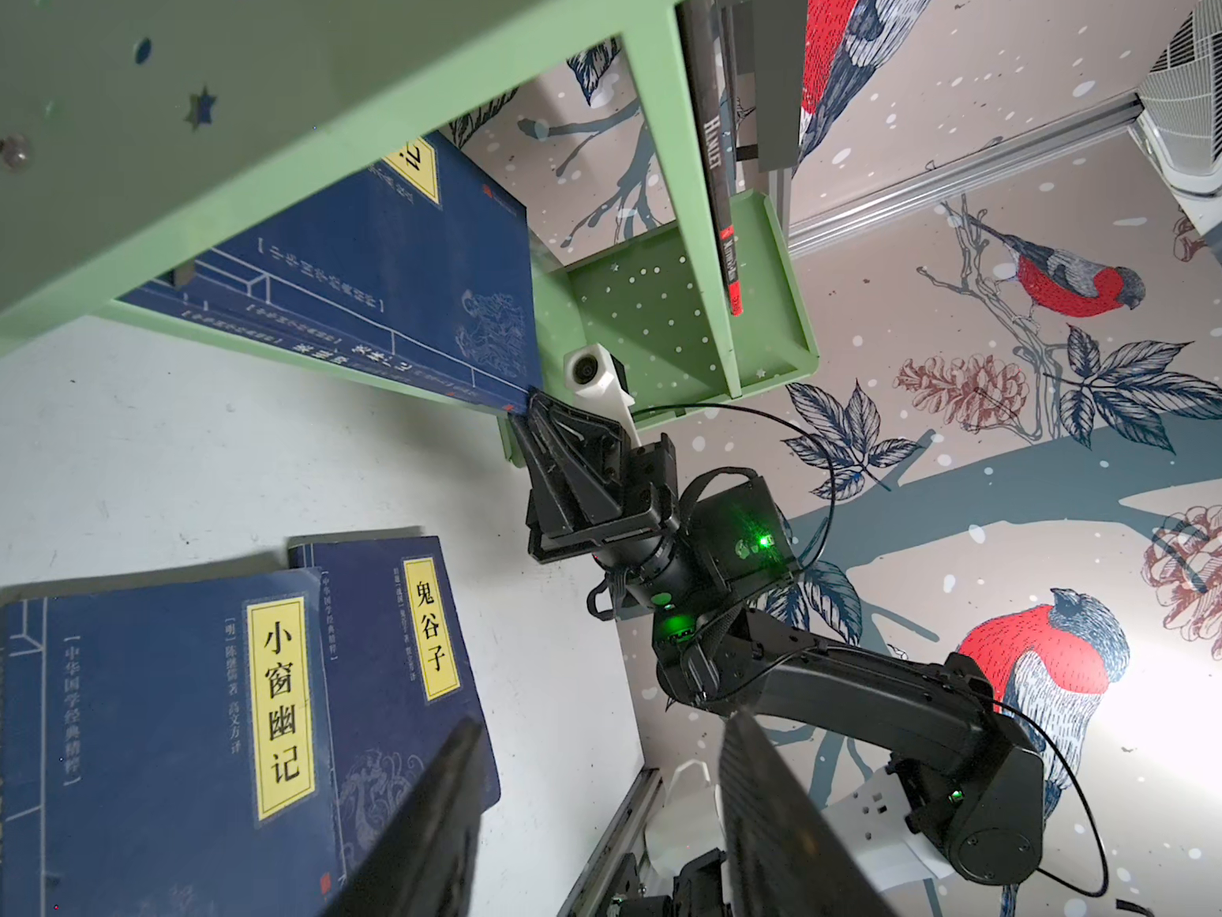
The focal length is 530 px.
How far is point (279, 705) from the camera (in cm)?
27.4
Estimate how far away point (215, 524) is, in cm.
27.9
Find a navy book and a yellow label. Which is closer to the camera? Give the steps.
Navy book: at (380, 279), depth ≈ 20.8 cm
Yellow label: at (275, 618), depth ≈ 28.2 cm
Comparison: 20.8 < 28.2
Answer: navy book
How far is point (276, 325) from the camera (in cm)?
17.1
